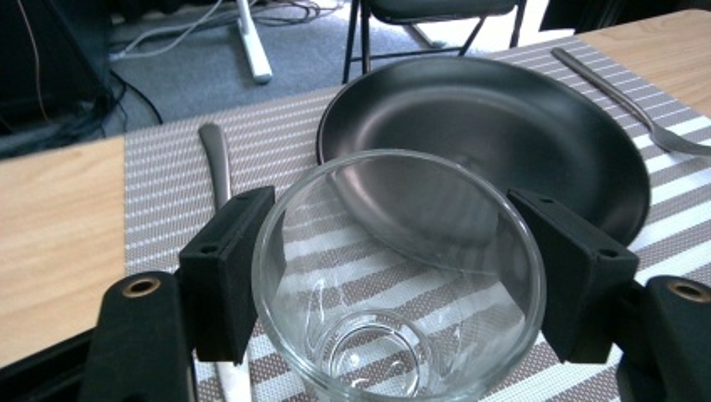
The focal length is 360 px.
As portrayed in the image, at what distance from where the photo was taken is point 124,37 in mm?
1588

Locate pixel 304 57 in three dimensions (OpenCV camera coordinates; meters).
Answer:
(-0.202, -0.584, 1.481)

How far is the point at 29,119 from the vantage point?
123.2 centimetres

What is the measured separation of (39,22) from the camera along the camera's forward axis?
104.5 centimetres

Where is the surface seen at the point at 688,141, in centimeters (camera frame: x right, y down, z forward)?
(25.9, -4.6, 27.9)

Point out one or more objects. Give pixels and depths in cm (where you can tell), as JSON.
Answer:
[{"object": "knife", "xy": [217, 158], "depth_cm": 26.0}, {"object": "clear drinking glass", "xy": [394, 277]}, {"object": "plate", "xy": [503, 126], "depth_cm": 27.5}]

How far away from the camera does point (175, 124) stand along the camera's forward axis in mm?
291

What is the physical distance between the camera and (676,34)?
38.9 cm

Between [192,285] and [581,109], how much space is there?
290 mm

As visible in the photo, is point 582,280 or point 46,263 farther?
point 46,263

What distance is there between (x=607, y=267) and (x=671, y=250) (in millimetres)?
211

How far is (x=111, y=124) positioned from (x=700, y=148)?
4.837 feet

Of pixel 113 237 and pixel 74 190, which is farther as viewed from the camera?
pixel 74 190

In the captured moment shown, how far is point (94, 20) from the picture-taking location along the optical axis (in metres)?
1.37

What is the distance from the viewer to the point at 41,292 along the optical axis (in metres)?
0.20

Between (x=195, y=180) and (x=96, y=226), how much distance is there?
6.6cm

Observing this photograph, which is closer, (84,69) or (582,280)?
(582,280)

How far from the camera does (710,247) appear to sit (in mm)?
222
